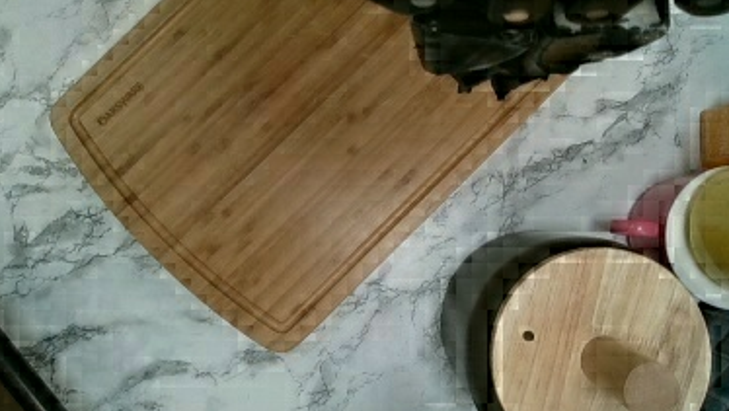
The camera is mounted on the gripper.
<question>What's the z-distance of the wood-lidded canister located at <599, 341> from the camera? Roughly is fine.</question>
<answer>0.38m</answer>
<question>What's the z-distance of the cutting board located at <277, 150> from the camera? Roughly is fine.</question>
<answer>0.52m</answer>
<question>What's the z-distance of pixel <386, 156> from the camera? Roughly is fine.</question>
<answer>0.52m</answer>
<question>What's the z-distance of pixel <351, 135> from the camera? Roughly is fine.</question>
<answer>0.52m</answer>
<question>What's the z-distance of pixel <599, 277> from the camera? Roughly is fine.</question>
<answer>0.39m</answer>
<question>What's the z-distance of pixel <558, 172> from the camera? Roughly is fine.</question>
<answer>0.54m</answer>
